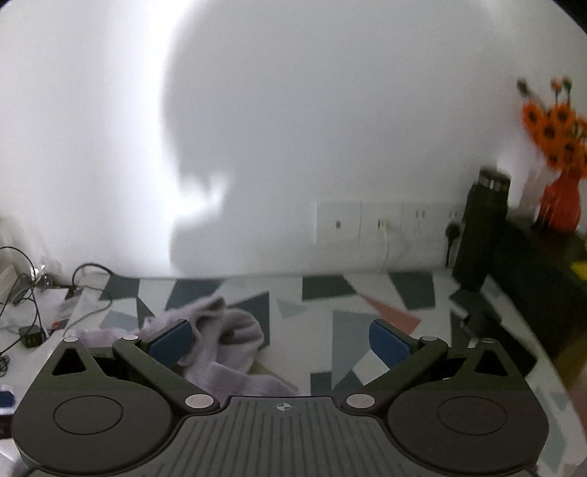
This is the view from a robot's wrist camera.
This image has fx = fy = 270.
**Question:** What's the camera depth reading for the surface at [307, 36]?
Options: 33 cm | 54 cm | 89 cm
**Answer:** 33 cm

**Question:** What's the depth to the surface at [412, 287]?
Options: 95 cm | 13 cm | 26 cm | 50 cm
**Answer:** 50 cm

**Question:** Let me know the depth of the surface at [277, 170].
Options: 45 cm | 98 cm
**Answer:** 45 cm

